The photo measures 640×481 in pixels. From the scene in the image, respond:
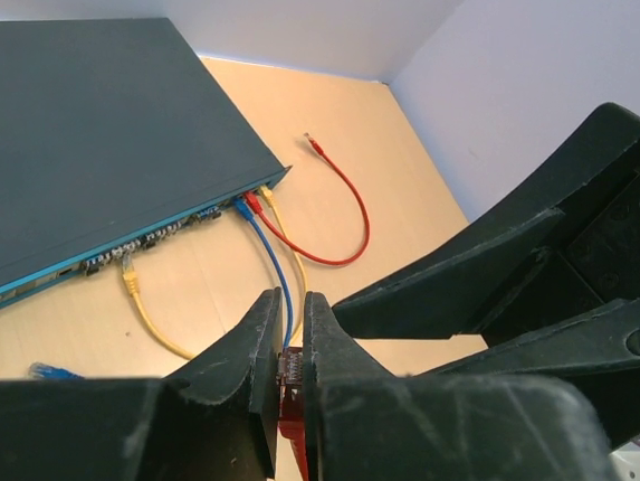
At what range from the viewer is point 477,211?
0.898 metres

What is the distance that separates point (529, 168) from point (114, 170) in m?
0.705

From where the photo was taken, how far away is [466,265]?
0.152m

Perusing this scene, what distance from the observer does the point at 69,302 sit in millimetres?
407

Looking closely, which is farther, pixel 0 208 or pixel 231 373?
pixel 0 208

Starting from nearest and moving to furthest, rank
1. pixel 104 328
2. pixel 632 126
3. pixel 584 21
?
pixel 632 126 < pixel 104 328 < pixel 584 21

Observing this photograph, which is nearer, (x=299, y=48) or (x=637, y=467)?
(x=637, y=467)

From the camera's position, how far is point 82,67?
49.3cm

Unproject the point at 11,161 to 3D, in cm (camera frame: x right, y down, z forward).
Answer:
(-28.6, -7.3, 39.7)

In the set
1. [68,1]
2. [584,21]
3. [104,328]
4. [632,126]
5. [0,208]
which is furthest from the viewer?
[584,21]

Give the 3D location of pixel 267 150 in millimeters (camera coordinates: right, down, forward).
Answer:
(-72, -124, 604)

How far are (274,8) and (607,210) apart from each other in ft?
2.167

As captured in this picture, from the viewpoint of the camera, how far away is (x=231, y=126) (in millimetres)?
585

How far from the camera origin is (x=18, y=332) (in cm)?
37.2

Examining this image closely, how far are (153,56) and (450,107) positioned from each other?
59.9 centimetres

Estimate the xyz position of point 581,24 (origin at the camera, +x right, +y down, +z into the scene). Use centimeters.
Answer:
(43.1, -35.6, 72.9)

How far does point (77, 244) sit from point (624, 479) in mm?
597

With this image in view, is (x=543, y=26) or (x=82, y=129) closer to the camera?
(x=82, y=129)

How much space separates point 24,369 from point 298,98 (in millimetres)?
593

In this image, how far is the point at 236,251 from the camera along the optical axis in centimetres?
54.5

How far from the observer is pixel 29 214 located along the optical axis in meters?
0.384

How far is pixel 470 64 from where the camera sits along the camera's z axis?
2.853 ft

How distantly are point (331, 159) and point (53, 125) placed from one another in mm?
424
